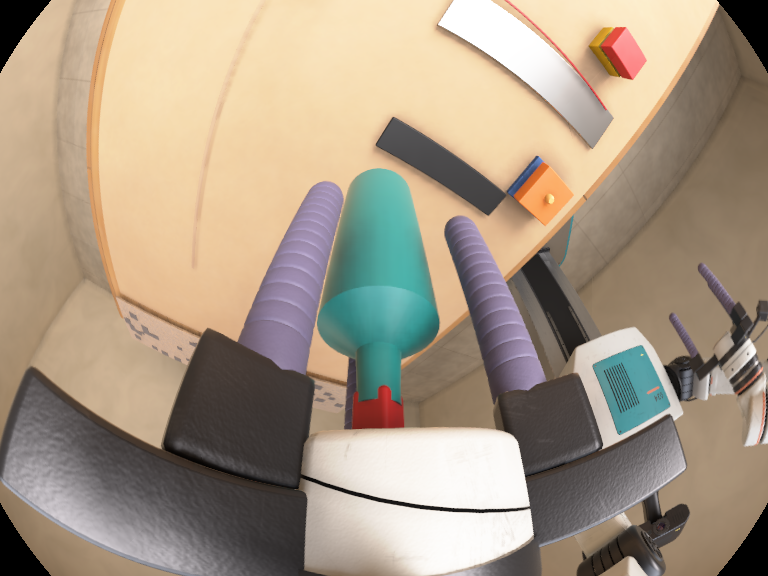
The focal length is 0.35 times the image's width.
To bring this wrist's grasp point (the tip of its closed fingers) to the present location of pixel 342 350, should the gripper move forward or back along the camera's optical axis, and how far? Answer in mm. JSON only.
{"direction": "back", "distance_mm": 30}

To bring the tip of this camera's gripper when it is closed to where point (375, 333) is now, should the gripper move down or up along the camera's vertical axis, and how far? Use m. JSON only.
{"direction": "down", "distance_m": 0.043}

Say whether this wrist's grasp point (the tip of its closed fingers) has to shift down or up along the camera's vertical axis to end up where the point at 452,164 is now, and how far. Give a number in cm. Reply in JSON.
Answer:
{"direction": "up", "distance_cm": 15.6}

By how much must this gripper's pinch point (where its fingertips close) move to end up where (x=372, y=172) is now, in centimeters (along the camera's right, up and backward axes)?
(-0.9, 5.8, -4.2)

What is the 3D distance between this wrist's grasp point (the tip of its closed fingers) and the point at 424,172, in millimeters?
275

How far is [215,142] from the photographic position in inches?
12.47

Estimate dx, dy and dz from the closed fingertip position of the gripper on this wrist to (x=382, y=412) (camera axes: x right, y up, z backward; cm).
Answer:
(-0.1, -6.5, 6.2)

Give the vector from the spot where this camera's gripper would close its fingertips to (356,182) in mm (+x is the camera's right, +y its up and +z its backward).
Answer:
(-20, 49, -40)

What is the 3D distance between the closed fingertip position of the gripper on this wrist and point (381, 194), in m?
0.03

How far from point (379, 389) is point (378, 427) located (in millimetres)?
13

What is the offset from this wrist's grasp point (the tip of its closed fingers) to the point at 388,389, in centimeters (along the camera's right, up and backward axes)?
(0.1, -5.9, 5.6)

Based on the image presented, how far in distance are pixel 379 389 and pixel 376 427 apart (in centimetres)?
1.3

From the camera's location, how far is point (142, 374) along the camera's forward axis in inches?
57.62

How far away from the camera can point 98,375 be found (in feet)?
3.83

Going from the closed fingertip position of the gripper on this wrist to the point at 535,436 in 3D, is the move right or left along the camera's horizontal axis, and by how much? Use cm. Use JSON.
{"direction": "right", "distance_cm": 3.6}

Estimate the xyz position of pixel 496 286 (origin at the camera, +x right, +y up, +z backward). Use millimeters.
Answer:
(39, 1, -85)

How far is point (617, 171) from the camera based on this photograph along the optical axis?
0.97 m

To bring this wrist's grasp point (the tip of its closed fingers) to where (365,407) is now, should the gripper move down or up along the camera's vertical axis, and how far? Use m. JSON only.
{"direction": "down", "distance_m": 0.065}

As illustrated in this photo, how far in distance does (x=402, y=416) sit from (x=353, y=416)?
0.055ft

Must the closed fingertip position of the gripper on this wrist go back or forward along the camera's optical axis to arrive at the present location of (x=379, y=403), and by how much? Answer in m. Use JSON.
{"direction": "back", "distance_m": 0.059}
